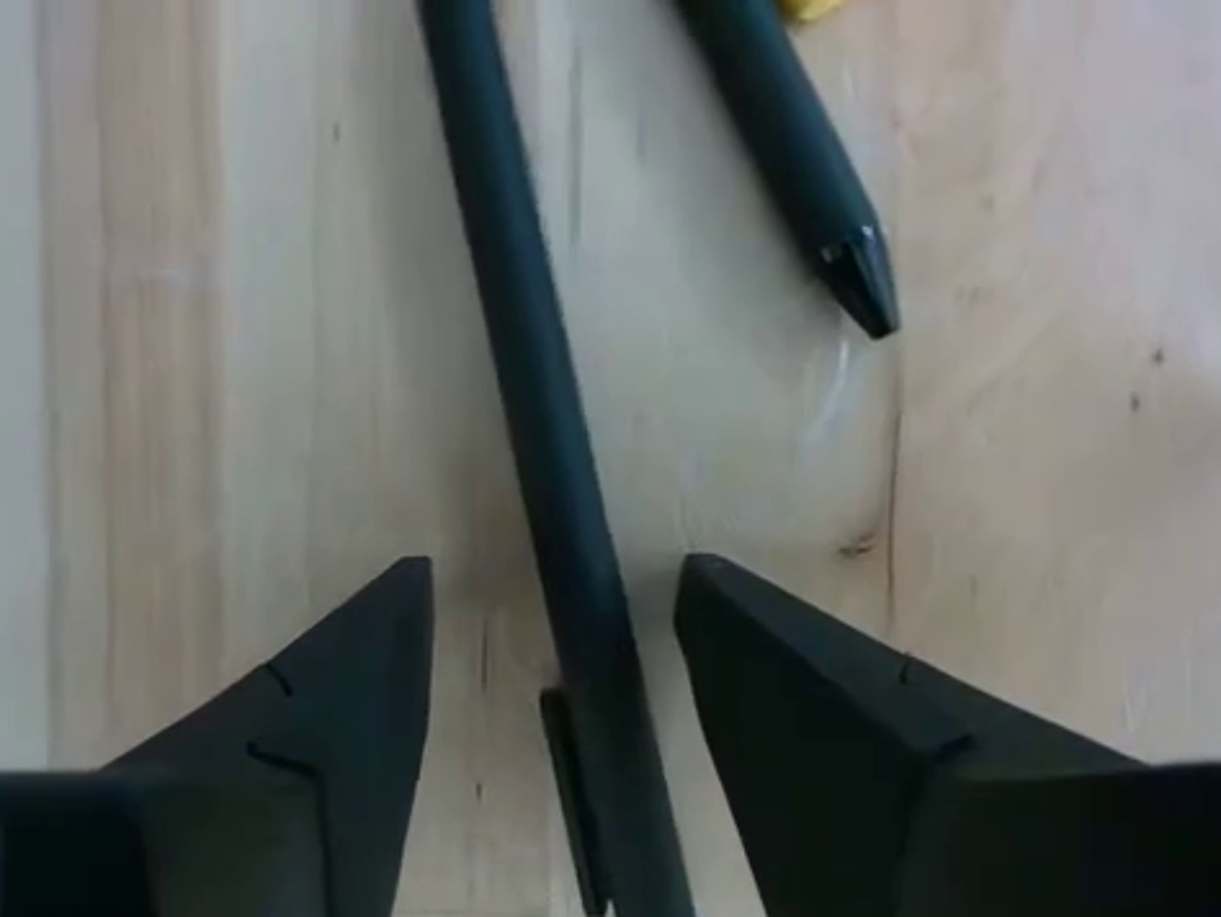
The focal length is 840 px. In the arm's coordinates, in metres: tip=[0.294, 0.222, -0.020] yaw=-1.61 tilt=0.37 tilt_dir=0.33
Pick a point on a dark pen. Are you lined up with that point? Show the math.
Dark pen: pixel (529, 436)
Going straight down, the gripper lands at: (581, 605)
Offset right in the image ≈ -0.007 m
Offset up in the image ≈ 0.022 m
Image right, in the arm's axes = (cos(yaw), sin(yaw)) = (cos(-1.61), sin(-1.61)) = (-0.039, -0.999)
Image up, in the arm's axes = (-sin(yaw), cos(yaw)) = (0.999, -0.039)
Move = offset right × image right + offset up × image up = -0.007 × (-0.039, -0.999) + 0.022 × (0.999, -0.039) = (0.022, 0.006) m
Goal = tip + move = (0.294, 0.222) + (0.022, 0.006) = (0.316, 0.228) m
Length of the move = √(0.022² + 0.006²) = 0.023 m
Lined up (within 0.02 m)? 0.023 ≥ 0.02, so no
